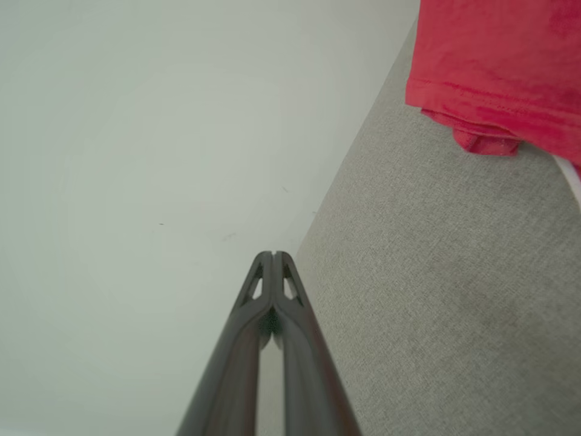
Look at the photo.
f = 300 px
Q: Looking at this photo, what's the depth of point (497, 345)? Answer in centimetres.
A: About 15 cm.
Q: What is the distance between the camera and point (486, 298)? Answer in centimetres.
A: Estimated at 17 cm.
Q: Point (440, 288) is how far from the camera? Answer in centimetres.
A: Close to 20 cm.
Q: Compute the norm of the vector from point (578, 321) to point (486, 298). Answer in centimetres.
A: About 4 cm.
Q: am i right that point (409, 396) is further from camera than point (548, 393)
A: Yes
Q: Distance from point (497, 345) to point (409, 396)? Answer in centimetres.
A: Looks like 7 cm.
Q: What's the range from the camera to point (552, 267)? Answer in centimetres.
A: Roughly 14 cm from the viewpoint.
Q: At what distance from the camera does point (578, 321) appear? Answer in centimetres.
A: It's roughly 13 cm from the lens.
